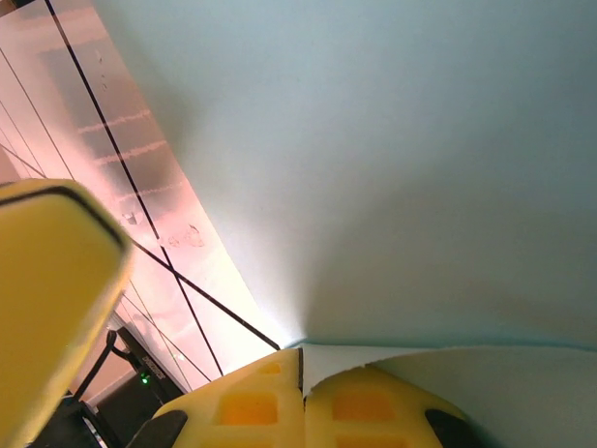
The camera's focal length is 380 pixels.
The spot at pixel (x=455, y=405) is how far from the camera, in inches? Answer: 2.5in.
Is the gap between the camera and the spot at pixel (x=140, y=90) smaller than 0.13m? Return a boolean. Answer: True
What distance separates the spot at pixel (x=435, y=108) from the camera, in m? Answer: 0.041m.
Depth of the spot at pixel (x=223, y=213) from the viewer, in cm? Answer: 9.2cm.
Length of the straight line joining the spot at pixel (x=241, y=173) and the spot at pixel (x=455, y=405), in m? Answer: 0.057m.
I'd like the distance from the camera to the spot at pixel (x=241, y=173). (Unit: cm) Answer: 7.6cm.
